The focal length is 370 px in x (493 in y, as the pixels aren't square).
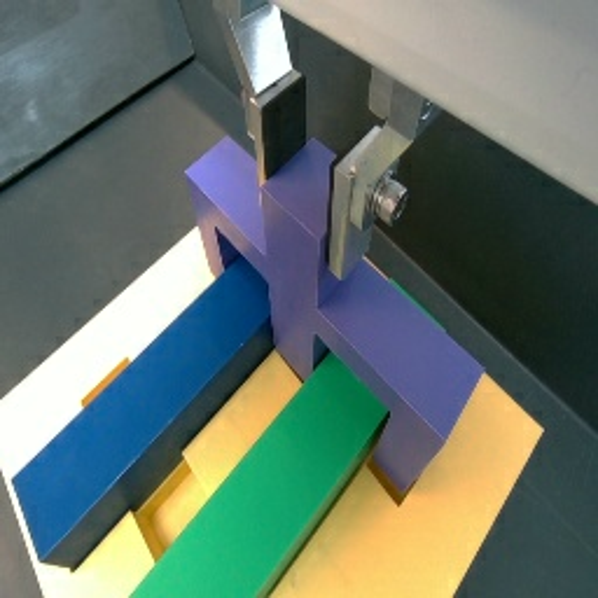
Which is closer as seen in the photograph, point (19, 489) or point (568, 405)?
point (19, 489)

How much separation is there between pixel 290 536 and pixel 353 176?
117 millimetres

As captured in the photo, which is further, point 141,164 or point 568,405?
point 141,164

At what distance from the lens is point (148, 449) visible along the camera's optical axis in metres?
0.178

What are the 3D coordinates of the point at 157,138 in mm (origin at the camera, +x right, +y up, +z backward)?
(-147, 131, -396)

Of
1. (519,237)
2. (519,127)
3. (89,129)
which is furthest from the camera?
(89,129)

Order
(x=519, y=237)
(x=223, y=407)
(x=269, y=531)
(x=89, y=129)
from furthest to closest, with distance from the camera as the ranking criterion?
1. (x=89, y=129)
2. (x=519, y=237)
3. (x=223, y=407)
4. (x=269, y=531)

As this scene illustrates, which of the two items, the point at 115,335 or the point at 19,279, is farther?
the point at 19,279

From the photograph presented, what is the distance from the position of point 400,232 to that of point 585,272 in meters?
0.132

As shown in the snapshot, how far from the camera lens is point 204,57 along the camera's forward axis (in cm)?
43.9

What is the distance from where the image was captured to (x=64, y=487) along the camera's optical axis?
0.171 m

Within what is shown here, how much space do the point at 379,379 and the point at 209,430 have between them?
104mm

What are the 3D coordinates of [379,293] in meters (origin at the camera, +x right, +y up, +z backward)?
(0.039, 0.002, -0.164)

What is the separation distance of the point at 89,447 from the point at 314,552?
0.117 m

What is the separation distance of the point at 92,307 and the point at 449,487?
0.950ft

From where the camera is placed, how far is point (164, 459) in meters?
0.193

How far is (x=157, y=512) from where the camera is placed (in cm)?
21.1

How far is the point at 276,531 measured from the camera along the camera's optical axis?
159 mm

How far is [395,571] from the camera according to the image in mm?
173

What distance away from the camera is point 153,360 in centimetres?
19.6

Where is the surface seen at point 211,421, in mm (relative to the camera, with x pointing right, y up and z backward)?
(-46, -52, -207)

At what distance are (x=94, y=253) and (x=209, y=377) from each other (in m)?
0.210

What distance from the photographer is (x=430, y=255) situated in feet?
0.974
